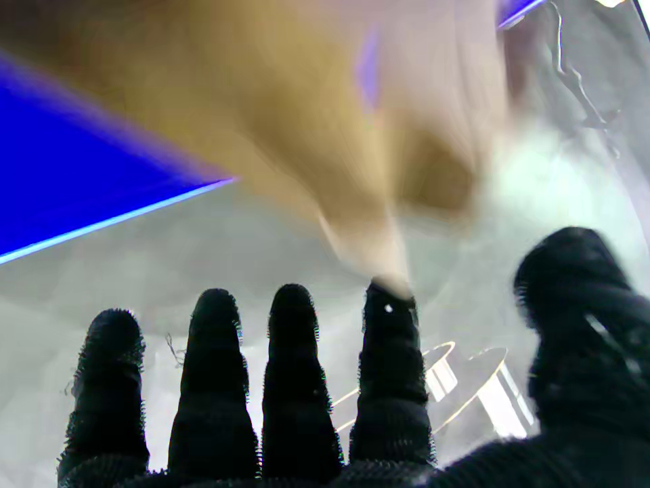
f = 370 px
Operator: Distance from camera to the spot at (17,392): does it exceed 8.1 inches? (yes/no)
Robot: yes
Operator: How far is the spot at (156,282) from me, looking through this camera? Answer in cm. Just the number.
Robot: 51.2
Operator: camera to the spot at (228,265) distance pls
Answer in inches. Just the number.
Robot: 22.1
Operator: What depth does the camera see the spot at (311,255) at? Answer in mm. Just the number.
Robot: 621
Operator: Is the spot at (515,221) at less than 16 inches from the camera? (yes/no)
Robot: no
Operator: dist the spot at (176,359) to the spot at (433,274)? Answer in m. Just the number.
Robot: 0.476
